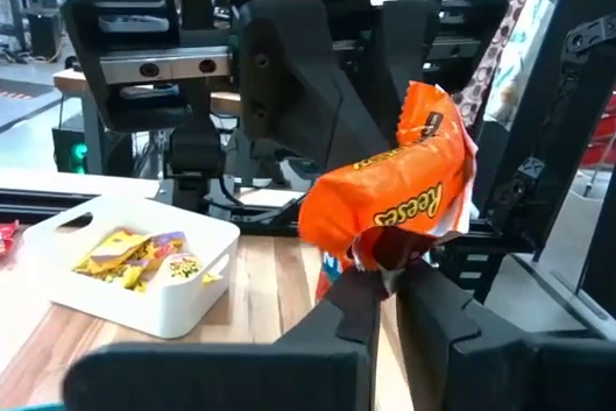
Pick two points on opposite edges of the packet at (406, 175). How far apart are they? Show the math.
Real size: about 5.3 cm
Edges: (300, 236), (470, 139)
Size in pixels = sqrt((470 - 300)^2 + (236 - 139)^2) = 196 px
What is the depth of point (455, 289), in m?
0.079
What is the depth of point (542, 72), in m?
1.945
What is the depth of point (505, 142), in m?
2.197
